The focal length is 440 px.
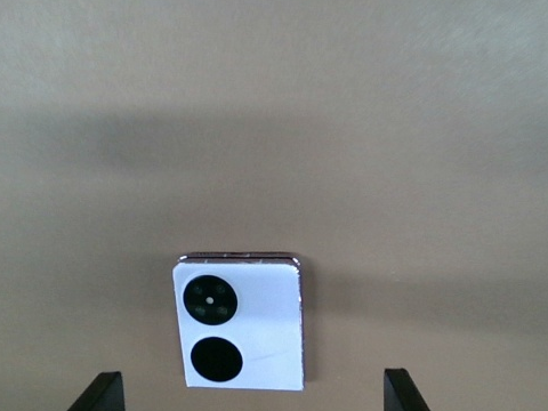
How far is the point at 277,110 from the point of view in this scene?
0.766ft

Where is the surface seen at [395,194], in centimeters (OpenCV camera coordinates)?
(6.5, -0.6, 23.6)

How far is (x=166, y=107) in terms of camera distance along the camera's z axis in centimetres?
24.2

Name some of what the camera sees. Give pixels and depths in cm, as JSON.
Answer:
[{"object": "flat phone", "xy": [244, 322], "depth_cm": 24.9}]

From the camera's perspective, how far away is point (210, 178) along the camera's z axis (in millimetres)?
248

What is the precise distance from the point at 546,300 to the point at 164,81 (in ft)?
0.789

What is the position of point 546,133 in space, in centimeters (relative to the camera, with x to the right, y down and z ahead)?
(13.6, -3.6, 21.7)

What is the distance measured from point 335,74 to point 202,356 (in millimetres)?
175

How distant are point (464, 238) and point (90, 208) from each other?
0.702ft

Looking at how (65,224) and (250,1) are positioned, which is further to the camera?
(65,224)

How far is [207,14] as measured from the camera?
0.226 metres

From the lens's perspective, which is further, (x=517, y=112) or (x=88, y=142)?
(x=88, y=142)

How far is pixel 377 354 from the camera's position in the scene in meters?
0.262

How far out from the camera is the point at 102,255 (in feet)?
0.888

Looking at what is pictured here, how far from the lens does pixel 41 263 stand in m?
0.278

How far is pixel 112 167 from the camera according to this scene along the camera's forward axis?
255mm

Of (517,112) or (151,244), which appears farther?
(151,244)

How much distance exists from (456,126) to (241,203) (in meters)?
0.120
